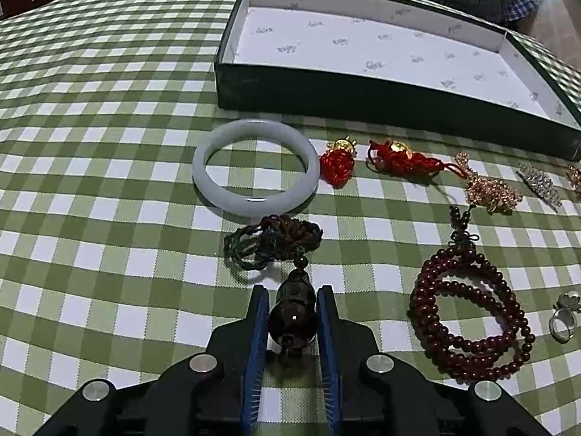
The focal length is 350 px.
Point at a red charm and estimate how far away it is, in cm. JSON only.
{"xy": [392, 157], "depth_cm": 19.8}
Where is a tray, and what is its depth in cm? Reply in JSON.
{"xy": [300, 47], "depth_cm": 28.4}
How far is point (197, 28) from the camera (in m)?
0.298
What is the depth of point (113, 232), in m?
0.156
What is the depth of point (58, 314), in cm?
12.6
